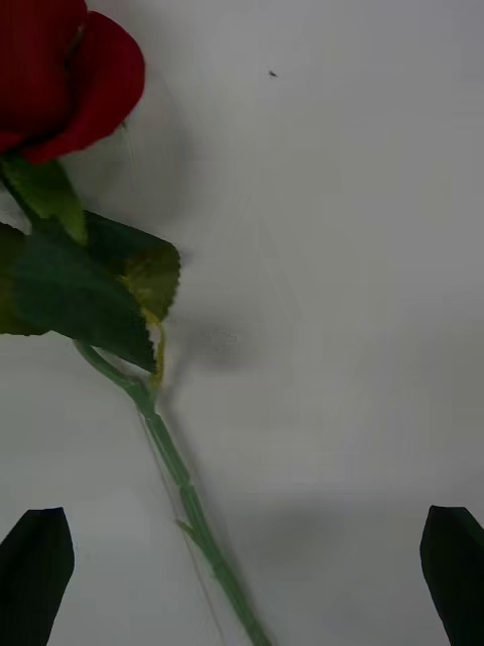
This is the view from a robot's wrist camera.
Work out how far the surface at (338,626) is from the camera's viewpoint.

The surface at (338,626) appears at a camera distance of 15.5 cm.

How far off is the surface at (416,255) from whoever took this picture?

From the lens, the surface at (416,255) is about 12.4 cm away.

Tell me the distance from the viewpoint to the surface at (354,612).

The distance from the camera to the surface at (354,612) is 15.3 cm.

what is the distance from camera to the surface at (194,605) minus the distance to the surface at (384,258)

In this image, the surface at (194,605) is behind the surface at (384,258) by roughly 3.3 cm.

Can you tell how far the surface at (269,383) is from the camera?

The surface at (269,383) sits 13.6 cm from the camera.

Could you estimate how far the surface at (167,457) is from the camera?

The surface at (167,457) has a depth from the camera of 14.3 cm.

